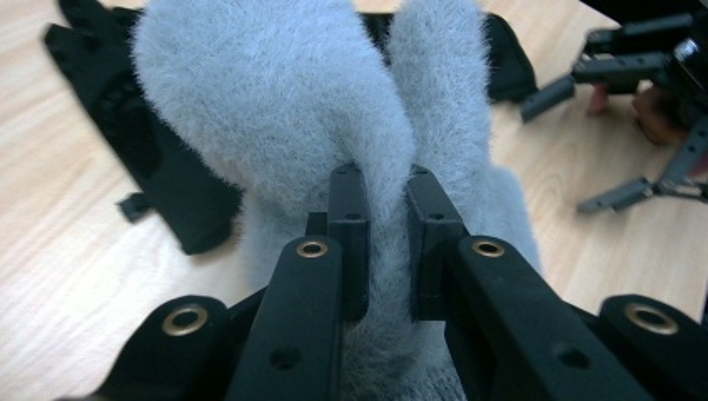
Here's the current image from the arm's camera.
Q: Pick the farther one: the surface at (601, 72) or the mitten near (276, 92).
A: the surface at (601, 72)
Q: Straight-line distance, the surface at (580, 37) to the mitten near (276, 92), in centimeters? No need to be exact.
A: approx. 35cm
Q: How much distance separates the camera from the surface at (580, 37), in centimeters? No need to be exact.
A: approx. 34cm
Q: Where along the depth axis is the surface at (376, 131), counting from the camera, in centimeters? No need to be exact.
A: approx. 11cm
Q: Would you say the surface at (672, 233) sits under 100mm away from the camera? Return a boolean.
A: false
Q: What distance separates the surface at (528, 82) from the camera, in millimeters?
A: approx. 279mm
